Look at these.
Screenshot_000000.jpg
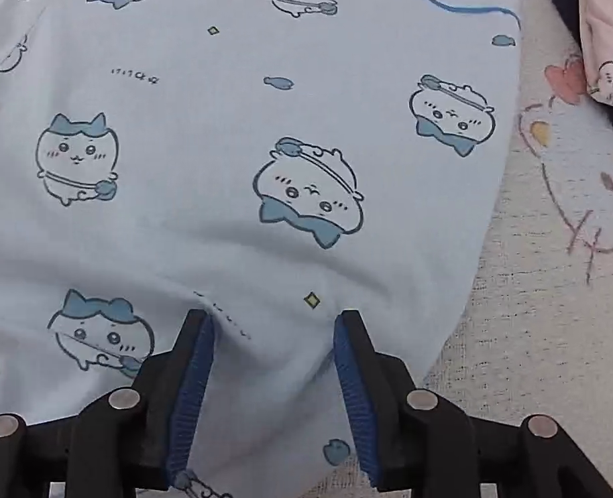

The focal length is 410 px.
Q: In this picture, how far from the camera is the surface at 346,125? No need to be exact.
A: It's 0.16 m away.
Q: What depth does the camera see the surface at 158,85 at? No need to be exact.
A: The depth is 0.16 m.
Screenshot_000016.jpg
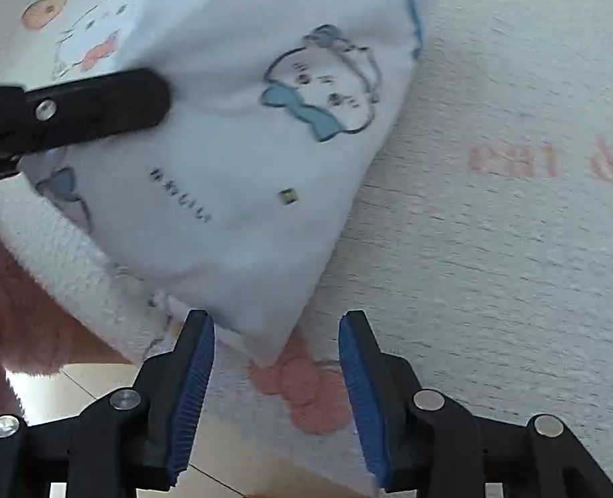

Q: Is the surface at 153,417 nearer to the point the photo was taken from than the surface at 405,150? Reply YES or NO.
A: YES.
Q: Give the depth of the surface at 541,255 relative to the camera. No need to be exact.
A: Approximately 0.16 m.
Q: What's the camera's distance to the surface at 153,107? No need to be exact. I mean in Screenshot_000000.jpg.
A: The surface at 153,107 sits about 0.15 m away.
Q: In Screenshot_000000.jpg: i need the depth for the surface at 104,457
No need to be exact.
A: Estimated at 0.06 m.
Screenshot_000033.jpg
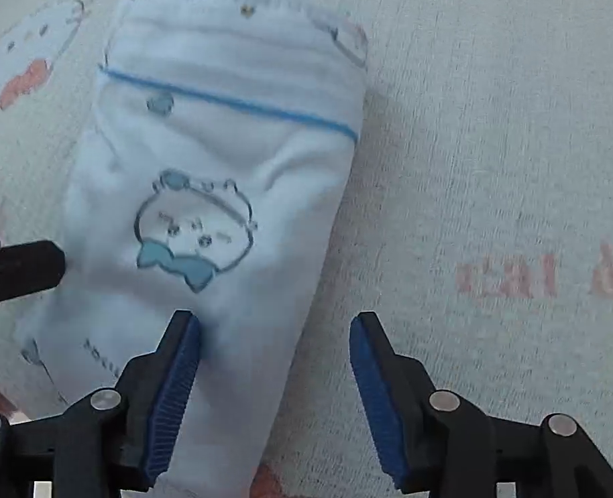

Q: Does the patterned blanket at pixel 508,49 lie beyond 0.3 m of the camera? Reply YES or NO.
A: NO.
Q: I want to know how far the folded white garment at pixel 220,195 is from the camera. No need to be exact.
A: I'd estimate 0.13 m.
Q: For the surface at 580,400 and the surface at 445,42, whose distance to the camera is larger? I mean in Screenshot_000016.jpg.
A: The surface at 445,42 is deeper.
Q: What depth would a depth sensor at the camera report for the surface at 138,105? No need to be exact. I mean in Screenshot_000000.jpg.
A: The surface at 138,105 sits about 0.15 m away.
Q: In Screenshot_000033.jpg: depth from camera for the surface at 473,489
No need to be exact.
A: Roughly 0.06 m.
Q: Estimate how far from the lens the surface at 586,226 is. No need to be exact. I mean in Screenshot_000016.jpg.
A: 0.15 m.
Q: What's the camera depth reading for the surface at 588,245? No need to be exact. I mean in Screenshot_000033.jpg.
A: 0.14 m, roughly.
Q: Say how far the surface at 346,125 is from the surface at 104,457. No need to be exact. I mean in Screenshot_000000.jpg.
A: approx 0.15 m
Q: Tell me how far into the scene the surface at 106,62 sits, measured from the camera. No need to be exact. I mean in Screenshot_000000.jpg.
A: About 0.16 m.
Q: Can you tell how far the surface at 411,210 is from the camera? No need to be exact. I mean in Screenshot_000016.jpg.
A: It's about 0.18 m away.
